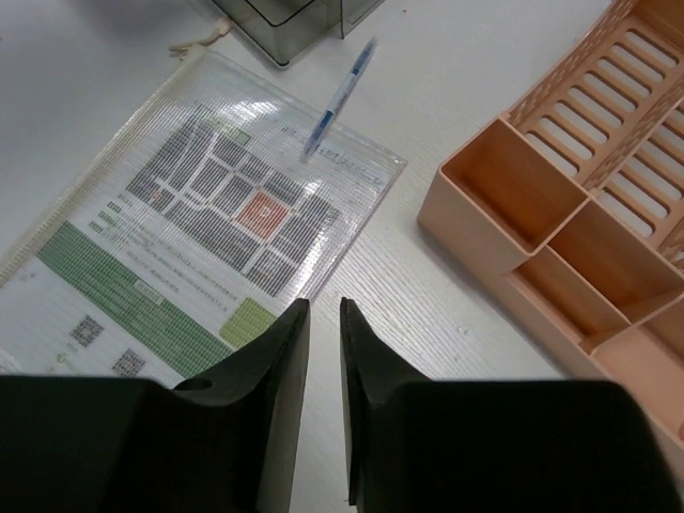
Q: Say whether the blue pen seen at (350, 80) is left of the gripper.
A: Nope
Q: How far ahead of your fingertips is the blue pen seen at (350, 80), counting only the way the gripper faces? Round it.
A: 30 centimetres from the fingertips.
